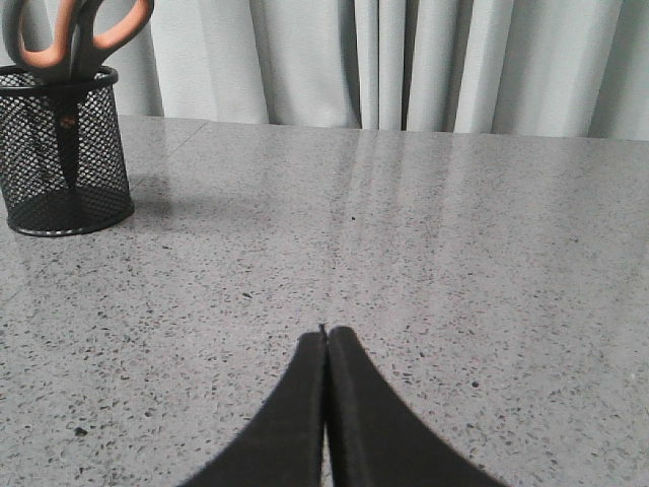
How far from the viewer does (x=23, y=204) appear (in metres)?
0.32

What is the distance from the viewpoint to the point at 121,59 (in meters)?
0.60

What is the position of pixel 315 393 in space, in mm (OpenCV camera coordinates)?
(-2, 27, 85)

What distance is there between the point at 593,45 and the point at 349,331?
567mm

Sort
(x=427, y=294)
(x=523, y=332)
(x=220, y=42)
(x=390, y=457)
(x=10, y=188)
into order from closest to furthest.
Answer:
(x=390, y=457), (x=523, y=332), (x=427, y=294), (x=10, y=188), (x=220, y=42)

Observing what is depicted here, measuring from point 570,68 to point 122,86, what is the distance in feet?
1.74

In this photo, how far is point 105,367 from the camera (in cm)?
22.3

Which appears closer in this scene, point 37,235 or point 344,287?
point 344,287

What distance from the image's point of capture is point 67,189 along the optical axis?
322mm

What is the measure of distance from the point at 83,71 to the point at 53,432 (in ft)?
0.67

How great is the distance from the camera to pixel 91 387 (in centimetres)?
21.3

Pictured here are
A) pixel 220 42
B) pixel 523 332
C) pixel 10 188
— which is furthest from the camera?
pixel 220 42

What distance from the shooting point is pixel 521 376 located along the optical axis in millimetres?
226

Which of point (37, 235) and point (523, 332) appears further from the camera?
point (37, 235)

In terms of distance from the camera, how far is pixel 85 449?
18.5 cm

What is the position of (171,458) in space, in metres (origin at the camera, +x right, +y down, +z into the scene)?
(-0.057, 0.082, 0.183)

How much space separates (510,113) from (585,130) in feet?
0.29

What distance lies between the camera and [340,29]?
0.57m

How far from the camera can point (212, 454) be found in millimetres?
186

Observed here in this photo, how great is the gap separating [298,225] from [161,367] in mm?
158

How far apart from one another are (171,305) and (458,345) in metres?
0.15

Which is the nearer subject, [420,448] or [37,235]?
[420,448]

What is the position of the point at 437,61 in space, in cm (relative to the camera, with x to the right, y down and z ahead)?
(12.6, -19.8, 57.6)
